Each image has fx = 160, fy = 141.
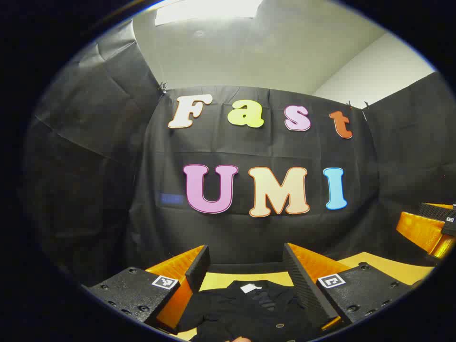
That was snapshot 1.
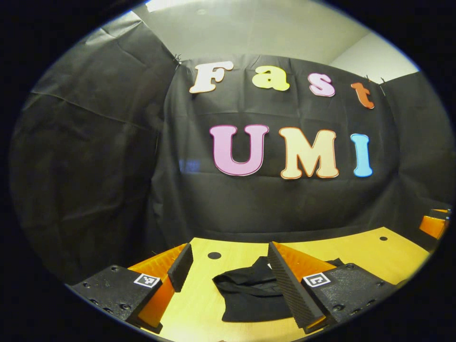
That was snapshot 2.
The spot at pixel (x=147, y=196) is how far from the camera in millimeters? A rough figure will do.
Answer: The camera sees the spot at pixel (x=147, y=196) at a depth of 740 millimetres.
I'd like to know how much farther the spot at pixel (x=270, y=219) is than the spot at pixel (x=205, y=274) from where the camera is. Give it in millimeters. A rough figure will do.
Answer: The offset in depth of the spot at pixel (x=270, y=219) relative to the spot at pixel (x=205, y=274) is 369 millimetres.
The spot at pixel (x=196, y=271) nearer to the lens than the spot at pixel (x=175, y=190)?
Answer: yes
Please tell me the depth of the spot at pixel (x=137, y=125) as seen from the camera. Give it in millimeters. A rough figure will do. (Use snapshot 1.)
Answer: The z-distance from the camera to the spot at pixel (x=137, y=125) is 765 millimetres.
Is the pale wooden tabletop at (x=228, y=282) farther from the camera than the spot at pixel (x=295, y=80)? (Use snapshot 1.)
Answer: no
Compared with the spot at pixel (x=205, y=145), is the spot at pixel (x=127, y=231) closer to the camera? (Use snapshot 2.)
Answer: yes
